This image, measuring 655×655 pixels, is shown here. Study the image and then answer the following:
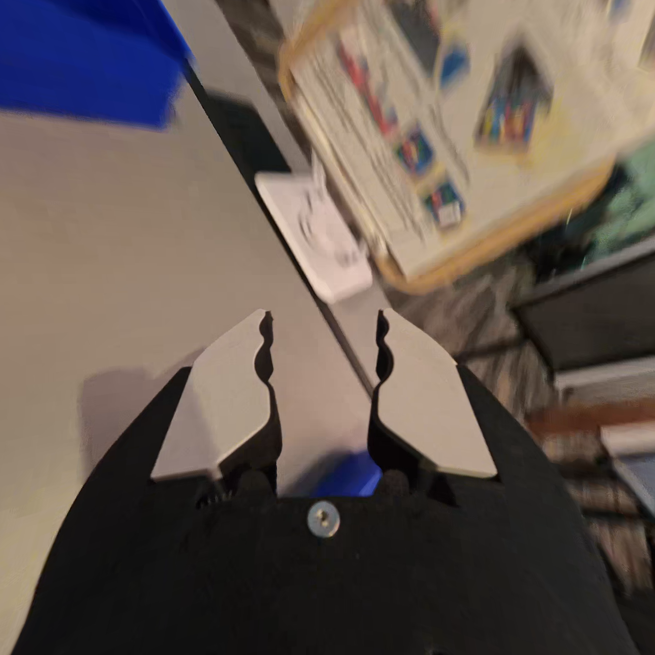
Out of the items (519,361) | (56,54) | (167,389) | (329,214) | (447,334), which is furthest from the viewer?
(519,361)

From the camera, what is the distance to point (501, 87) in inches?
10.41

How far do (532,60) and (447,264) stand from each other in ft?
0.630

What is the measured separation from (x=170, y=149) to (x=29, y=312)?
0.265 meters

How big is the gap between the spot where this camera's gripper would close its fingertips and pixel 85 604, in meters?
0.119

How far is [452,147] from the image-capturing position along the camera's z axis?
28.9 centimetres

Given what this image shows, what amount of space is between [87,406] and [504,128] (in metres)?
0.452

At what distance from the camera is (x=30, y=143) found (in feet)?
0.873

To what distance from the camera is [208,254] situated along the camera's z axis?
13.40 inches

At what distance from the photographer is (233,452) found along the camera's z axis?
0.065 metres

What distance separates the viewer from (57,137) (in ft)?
0.928

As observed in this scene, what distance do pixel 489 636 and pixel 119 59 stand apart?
440 mm

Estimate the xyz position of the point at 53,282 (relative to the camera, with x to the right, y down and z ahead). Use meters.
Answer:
(-0.237, -0.039, 0.238)

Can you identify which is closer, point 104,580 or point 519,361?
point 104,580

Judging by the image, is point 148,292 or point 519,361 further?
point 519,361

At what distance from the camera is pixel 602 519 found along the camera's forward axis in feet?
5.511

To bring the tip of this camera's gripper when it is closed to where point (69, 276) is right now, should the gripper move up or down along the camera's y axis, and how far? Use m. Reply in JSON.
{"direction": "up", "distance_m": 0.039}

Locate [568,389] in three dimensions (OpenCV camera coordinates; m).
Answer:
(3.278, 0.847, 3.738)

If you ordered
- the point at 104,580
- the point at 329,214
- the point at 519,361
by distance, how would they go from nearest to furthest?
the point at 104,580, the point at 329,214, the point at 519,361

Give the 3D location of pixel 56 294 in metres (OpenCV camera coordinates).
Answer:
(-0.233, -0.029, 0.236)

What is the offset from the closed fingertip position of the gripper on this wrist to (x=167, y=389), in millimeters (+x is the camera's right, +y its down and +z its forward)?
(-47, 25, -62)

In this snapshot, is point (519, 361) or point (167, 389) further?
point (519, 361)

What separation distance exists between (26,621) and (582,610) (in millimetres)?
86

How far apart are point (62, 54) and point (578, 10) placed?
0.455 metres

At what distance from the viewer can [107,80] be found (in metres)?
0.278

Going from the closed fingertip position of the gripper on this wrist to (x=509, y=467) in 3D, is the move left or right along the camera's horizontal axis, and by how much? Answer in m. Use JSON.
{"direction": "right", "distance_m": 0.043}

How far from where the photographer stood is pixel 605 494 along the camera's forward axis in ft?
10.306
